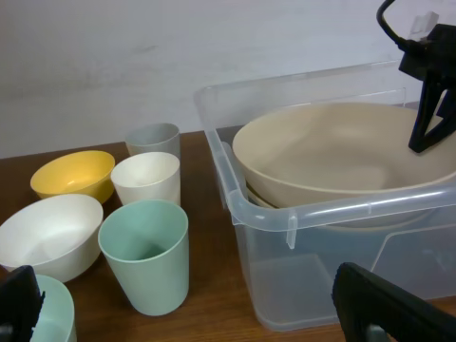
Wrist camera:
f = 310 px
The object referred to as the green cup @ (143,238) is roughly 3.8 in long.
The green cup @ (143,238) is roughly 2.5 in across.
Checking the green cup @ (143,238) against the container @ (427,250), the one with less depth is the container.
